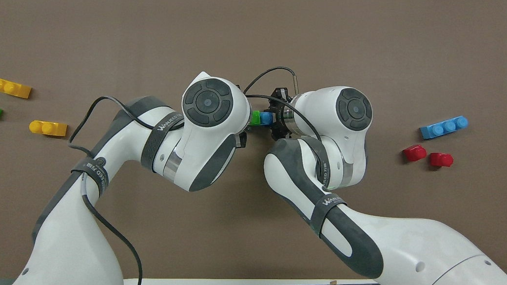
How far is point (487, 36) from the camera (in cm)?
88.1
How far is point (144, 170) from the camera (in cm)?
84.2
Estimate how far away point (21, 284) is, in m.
0.332
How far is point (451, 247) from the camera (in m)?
0.379
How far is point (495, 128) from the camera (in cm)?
84.9
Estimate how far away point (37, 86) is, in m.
0.865
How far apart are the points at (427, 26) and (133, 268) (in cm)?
96.8
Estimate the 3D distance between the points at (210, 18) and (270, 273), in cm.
66.4
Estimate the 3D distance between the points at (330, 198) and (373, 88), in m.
0.480
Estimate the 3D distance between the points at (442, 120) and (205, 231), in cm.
65.5
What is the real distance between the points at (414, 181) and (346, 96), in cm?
44.6
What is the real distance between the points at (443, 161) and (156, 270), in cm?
74.4
